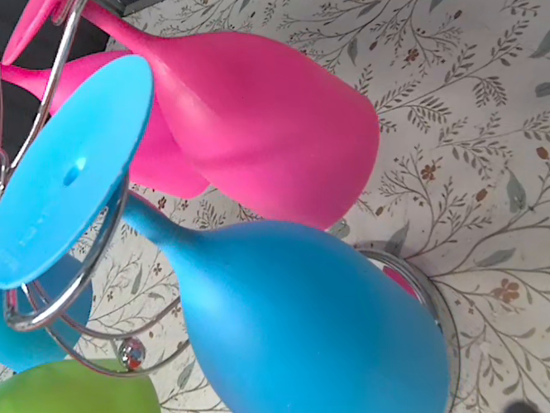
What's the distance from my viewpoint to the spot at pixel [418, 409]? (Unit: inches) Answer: Approximately 8.8 in.
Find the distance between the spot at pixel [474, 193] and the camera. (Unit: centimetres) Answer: About 44.6 cm.
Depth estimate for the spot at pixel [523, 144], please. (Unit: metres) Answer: Somewhere near 0.433 m.
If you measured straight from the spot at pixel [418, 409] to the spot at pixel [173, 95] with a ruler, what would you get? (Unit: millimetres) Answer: My estimate is 159 mm.
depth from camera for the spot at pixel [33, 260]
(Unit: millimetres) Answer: The depth is 156 mm.
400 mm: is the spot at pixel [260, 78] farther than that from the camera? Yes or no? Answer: No.
